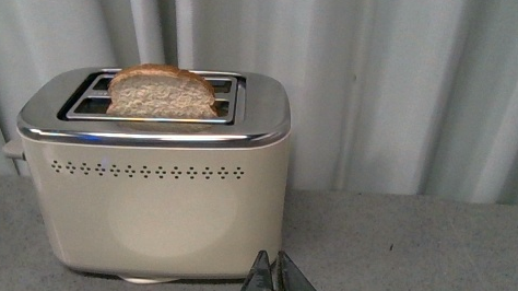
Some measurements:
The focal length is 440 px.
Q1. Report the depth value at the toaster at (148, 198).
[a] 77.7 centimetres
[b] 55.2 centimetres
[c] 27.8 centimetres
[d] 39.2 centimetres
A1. d

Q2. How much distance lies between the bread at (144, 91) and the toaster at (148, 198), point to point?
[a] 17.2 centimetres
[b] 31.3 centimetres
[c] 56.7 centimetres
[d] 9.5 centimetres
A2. d

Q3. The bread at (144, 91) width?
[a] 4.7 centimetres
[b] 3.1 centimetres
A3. a

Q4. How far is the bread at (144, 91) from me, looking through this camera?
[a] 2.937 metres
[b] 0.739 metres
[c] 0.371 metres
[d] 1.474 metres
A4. c

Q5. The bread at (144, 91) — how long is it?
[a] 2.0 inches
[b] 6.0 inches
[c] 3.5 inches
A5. c

